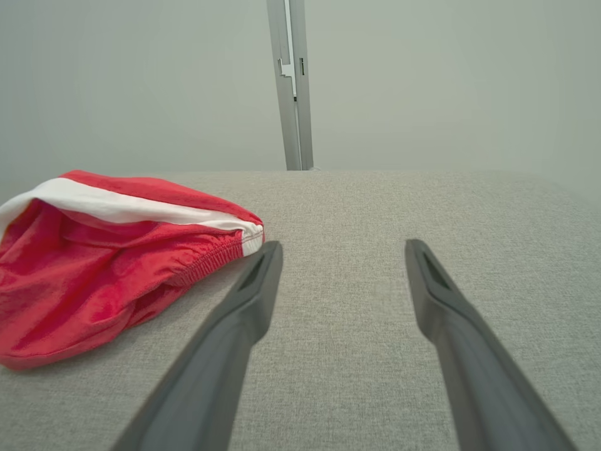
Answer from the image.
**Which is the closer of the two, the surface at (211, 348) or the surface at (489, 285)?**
The surface at (211, 348).

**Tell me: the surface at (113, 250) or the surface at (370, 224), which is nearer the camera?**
The surface at (113, 250).

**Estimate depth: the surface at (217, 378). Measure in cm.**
6.7 centimetres.

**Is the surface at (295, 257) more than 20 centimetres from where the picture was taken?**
Yep.

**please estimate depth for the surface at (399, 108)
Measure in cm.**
67.5 centimetres.

